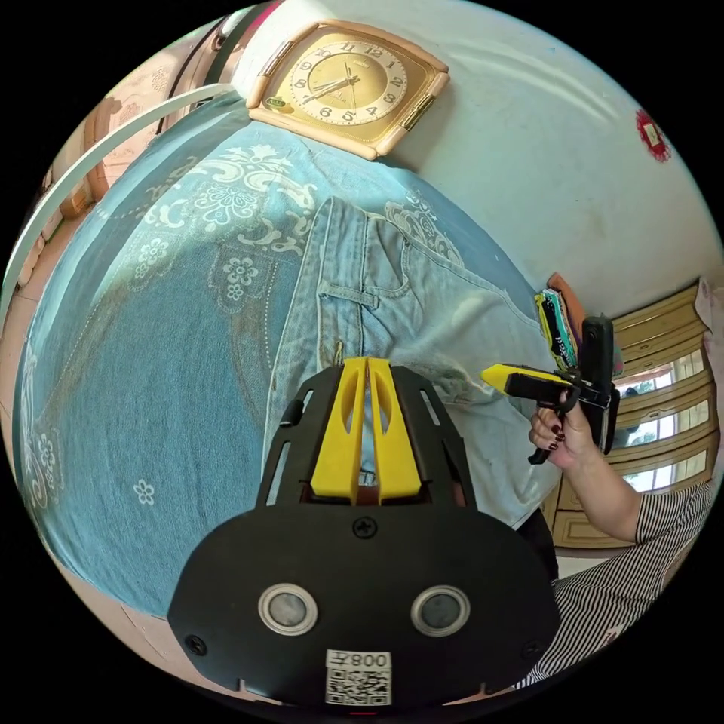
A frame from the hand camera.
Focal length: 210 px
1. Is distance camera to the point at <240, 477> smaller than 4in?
no
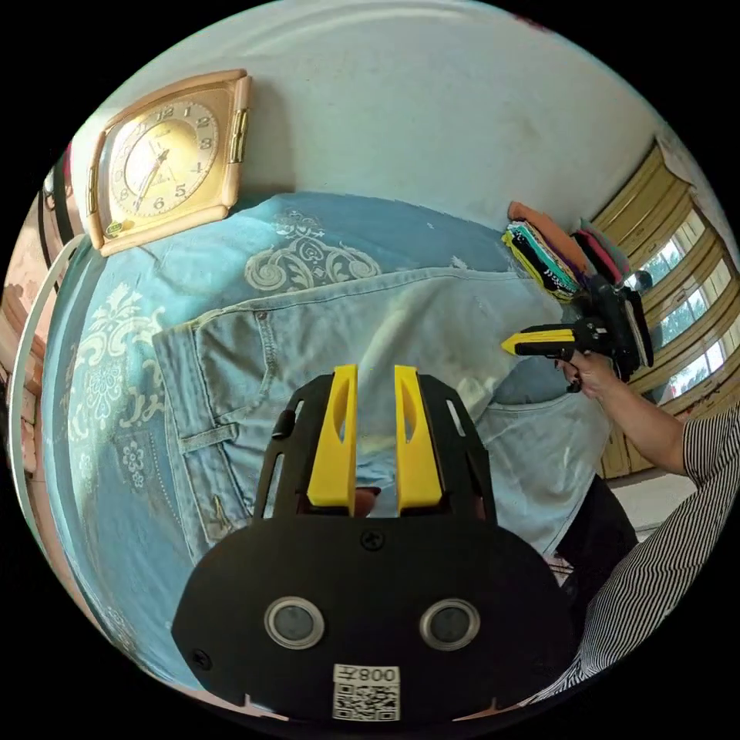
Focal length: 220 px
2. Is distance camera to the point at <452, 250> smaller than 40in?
yes
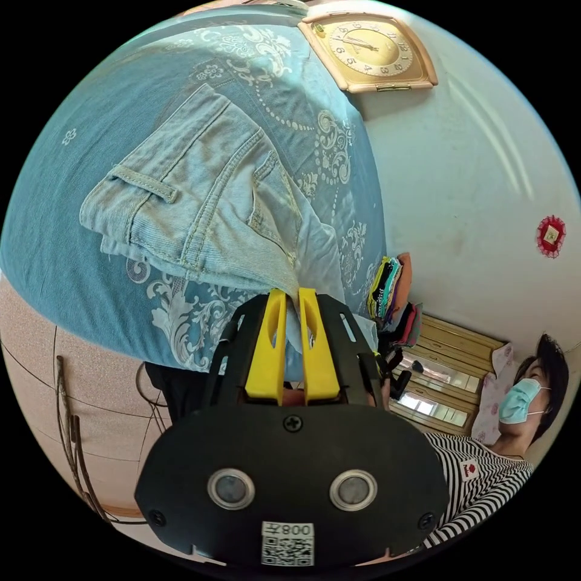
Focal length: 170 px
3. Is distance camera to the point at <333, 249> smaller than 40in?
yes
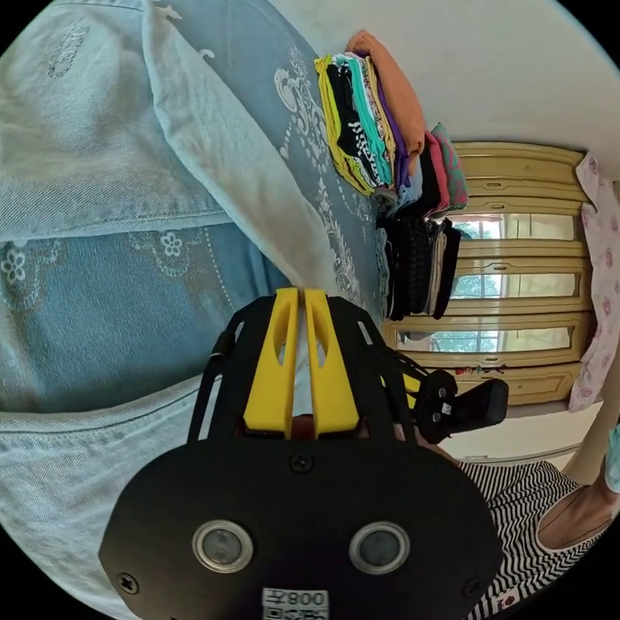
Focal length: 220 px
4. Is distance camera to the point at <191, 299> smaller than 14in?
yes
